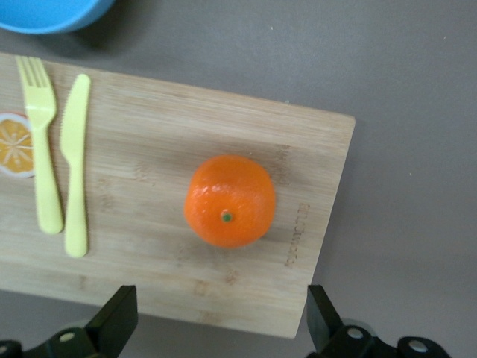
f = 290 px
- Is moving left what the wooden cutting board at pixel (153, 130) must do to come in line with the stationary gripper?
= no
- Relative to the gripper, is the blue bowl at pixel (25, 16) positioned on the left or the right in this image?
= left
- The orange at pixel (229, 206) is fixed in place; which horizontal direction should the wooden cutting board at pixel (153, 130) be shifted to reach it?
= right
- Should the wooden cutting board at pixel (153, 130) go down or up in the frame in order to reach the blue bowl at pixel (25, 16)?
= up
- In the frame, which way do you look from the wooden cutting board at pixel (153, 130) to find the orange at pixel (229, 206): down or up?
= down
